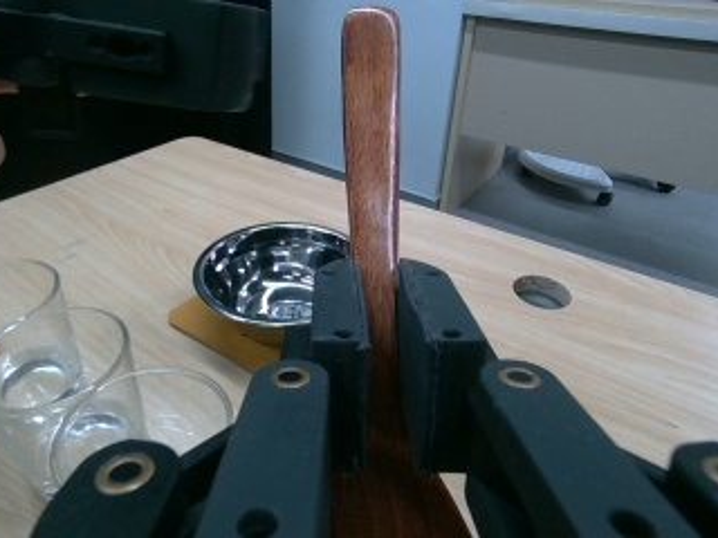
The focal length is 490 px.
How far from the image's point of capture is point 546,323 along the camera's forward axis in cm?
40.5

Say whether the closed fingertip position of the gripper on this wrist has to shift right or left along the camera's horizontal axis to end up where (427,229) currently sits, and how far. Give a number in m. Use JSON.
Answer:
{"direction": "right", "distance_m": 0.069}

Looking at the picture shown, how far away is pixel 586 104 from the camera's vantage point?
136.2 centimetres

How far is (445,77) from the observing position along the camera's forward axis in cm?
151.9

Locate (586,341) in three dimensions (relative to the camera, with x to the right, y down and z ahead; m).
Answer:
(0.178, 0.057, 0.389)

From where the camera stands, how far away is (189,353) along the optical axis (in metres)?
0.356

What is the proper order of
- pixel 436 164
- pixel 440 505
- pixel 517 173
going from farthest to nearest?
pixel 517 173 > pixel 436 164 > pixel 440 505

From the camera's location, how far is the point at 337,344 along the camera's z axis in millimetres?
74

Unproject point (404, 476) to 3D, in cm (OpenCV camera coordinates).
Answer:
(0.8, 3.7, 8.6)

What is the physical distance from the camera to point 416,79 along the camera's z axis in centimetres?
157.5

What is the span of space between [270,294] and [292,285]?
0.021 meters

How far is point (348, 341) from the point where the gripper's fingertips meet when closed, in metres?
0.039

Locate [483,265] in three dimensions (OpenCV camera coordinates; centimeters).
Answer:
(11.8, -0.3, 47.1)

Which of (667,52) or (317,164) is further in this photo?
(317,164)

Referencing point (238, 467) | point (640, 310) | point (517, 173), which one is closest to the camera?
point (238, 467)

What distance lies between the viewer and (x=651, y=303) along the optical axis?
0.434 metres

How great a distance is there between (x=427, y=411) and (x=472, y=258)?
0.416m

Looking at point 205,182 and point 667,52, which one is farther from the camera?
point 667,52

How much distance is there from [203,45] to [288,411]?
81 millimetres

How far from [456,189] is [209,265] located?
1517mm

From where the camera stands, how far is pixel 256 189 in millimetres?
586

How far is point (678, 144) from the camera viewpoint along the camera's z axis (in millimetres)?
1288

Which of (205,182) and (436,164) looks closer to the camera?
(205,182)

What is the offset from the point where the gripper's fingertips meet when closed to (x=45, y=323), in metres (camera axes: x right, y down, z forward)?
(-0.177, 0.024, 0.148)

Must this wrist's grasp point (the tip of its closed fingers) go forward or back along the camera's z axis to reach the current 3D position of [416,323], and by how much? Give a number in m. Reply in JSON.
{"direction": "back", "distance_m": 0.031}

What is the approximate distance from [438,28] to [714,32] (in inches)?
26.64

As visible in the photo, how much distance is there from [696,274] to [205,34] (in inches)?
71.34
